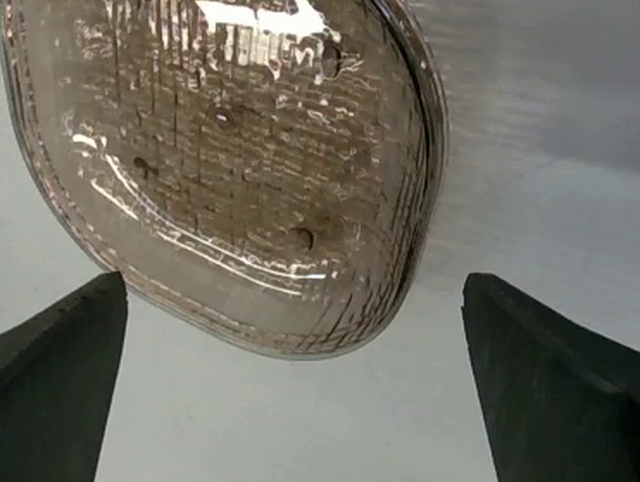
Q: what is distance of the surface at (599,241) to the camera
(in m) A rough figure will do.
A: 0.18 meters
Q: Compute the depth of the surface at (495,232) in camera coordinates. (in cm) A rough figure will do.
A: 20 centimeters
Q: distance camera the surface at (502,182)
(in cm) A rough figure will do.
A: 19 centimeters
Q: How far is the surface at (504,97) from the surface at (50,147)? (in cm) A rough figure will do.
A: 15 centimeters
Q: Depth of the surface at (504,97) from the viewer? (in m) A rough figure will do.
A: 0.17 meters
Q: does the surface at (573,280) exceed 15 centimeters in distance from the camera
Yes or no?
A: Yes
